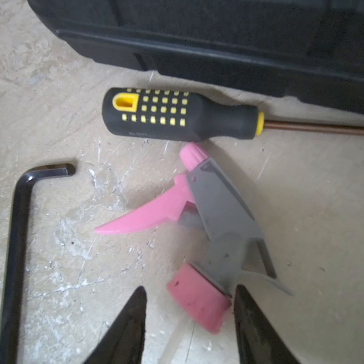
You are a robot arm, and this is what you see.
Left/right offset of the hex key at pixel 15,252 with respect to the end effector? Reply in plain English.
Roughly 4.6in to the left.
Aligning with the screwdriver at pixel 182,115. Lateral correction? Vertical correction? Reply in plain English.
Just 0.2in to the left and 2.7in up.
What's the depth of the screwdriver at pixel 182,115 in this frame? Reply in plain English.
It's roughly 4.5in from the lens.
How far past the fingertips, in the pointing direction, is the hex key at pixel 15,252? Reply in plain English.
That'd be 1.5in.
